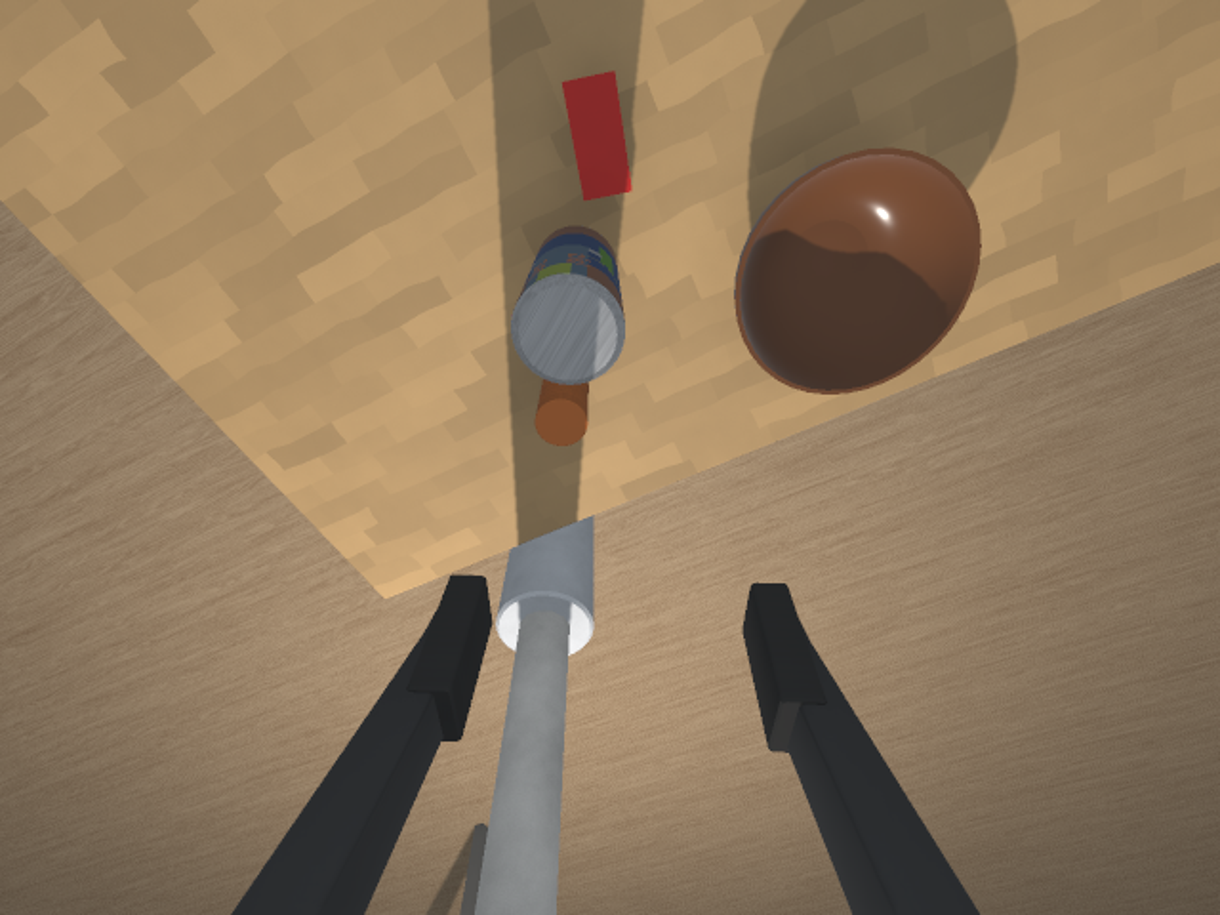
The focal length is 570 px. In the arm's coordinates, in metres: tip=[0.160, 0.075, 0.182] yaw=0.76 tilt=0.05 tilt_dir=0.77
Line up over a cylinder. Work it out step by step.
Cylinder: pixel (563, 412)
Where the gripper would land: (606, 354)
Error right in the picture ≈ -0.026 m
Error up in the picture ≈ -0.068 m
Picture right, in the arm's axes = (cos(yaw), sin(yaw)) = (cos(0.76), sin(0.76)) = (0.725, 0.689)
Picture up, in the arm's axes = (-sin(yaw), cos(yaw)) = (-0.689, 0.725)
Move = error right × picture right + error up × picture up = -0.026 × (0.725, 0.689) + (-0.068) × (-0.689, 0.725) = (0.028, -0.067) m
Goal = tip + move = (0.160, 0.075) + (0.028, -0.067) = (0.188, 0.008) m
Length of the move = √(0.028² + (-0.067)²) = 0.073 m
Lined up to begin with (within 0.02 m)? 0.073 ≥ 0.02, so no
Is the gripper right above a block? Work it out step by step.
Block: pixel (597, 134)
Where the gripper would land: (606, 354)
Error right in the picture ≈ -0.004 m
Error up in the picture ≈ 0.086 m
Picture right, in the arm's axes = (cos(yaw), sin(yaw)) = (cos(0.76), sin(0.76)) = (0.725, 0.689)
Picture up, in the arm's axes = (-sin(yaw), cos(yaw)) = (-0.689, 0.725)
Move = error right × picture right + error up × picture up = -0.004 × (0.725, 0.689) + 0.086 × (-0.689, 0.725) = (-0.062, 0.060) m
Goal = tip + move = (0.160, 0.075) + (-0.062, 0.060) = (0.098, 0.135) m
Length of the move = √((-0.062)² + 0.060²) = 0.086 m
Lined up (within 0.02 m)? 0.086 ≥ 0.02, so no
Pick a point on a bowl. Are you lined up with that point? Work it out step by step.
Bowl: pixel (856, 271)
Where the gripper would land: (606, 354)
Error right in the picture ≈ 0.168 m
Error up in the picture ≈ 0.009 m
Picture right, in the arm's axes = (cos(yaw), sin(yaw)) = (cos(0.76), sin(0.76)) = (0.725, 0.689)
Picture up, in the arm's axes = (-sin(yaw), cos(yaw)) = (-0.689, 0.725)
Move = error right × picture right + error up × picture up = 0.168 × (0.725, 0.689) + 0.009 × (-0.689, 0.725) = (0.116, 0.122) m
Goal = tip + move = (0.160, 0.075) + (0.116, 0.122) = (0.276, 0.197) m
Length of the move = √(0.116² + 0.122²) = 0.168 m
Lined up (within 0.02 m)? 0.168 ≥ 0.02, so no
